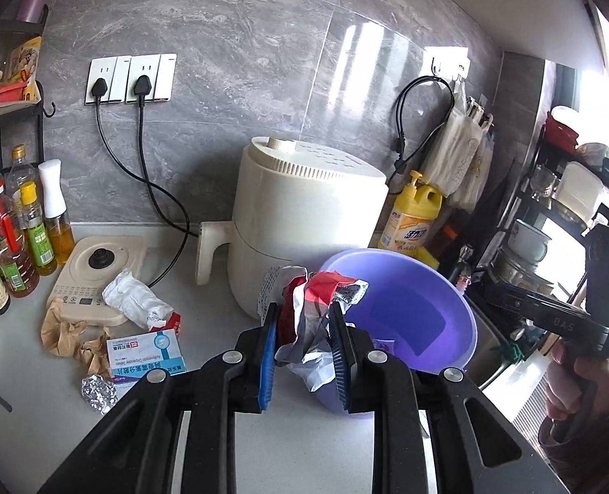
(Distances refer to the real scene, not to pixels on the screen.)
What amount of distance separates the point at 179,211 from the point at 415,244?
584 millimetres

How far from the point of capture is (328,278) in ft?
0.412

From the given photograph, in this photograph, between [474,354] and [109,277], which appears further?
[474,354]

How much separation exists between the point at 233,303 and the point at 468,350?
0.354 m

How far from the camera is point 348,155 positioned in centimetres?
41.4

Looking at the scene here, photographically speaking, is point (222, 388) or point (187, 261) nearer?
point (222, 388)

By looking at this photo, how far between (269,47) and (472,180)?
1.960 ft

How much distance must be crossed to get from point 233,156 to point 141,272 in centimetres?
28.2

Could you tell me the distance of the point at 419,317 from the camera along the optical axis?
0.324m

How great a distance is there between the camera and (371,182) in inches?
12.18

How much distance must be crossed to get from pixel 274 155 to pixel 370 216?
152 millimetres

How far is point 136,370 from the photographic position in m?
0.235

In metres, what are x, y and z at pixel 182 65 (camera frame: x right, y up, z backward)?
(-0.209, 0.313, -0.316)

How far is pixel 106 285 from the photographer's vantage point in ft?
1.050

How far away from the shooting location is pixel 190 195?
1.516 feet

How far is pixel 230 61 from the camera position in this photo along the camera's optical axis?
342 millimetres

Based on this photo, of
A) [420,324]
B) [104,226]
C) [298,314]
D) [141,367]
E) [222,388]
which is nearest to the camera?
[222,388]

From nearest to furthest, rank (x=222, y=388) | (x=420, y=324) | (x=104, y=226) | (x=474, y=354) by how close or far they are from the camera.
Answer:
(x=222, y=388)
(x=420, y=324)
(x=104, y=226)
(x=474, y=354)

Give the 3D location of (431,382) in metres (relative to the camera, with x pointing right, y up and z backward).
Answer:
(0.041, -0.044, -0.066)

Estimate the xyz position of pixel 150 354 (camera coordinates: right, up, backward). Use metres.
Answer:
(-0.196, -0.137, -0.259)

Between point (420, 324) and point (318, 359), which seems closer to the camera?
point (318, 359)

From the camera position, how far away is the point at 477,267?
63.8 centimetres

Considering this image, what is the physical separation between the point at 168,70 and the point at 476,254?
87.5cm
